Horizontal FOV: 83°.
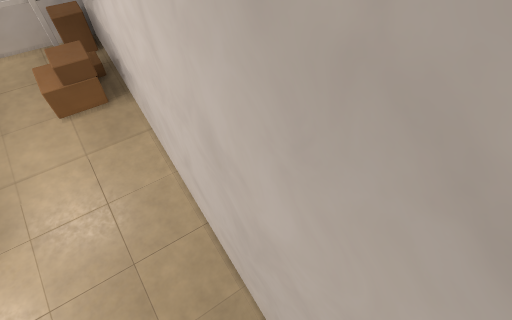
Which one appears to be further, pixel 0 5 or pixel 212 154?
pixel 0 5

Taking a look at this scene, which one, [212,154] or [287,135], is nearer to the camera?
[287,135]

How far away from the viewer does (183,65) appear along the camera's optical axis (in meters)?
1.164

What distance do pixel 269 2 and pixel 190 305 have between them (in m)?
2.155

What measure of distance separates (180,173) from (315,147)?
7.147 feet

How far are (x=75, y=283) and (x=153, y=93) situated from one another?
1520mm

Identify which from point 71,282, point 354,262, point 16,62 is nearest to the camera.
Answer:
point 354,262

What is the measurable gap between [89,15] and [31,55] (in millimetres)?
833

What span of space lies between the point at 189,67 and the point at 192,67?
0.036m

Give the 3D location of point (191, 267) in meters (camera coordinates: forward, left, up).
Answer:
(2.271, 0.509, -0.849)

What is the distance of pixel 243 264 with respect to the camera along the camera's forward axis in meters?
1.936

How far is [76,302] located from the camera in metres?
2.069

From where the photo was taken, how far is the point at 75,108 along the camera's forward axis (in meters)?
2.939

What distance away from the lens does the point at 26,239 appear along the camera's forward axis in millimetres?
2272

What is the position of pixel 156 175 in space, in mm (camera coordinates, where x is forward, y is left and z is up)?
(2688, 929, -145)

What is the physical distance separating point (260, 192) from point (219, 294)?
1.485 meters

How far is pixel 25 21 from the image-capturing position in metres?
3.209

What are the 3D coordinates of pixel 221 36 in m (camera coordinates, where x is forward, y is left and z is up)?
(0.772, 0.093, 0.331)

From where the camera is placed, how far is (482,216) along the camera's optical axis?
0.371m

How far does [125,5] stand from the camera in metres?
1.580

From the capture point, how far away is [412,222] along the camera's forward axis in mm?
479

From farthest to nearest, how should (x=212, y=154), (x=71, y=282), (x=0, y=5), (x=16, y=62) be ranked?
(x=16, y=62), (x=0, y=5), (x=71, y=282), (x=212, y=154)

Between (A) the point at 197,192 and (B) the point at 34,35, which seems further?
(B) the point at 34,35
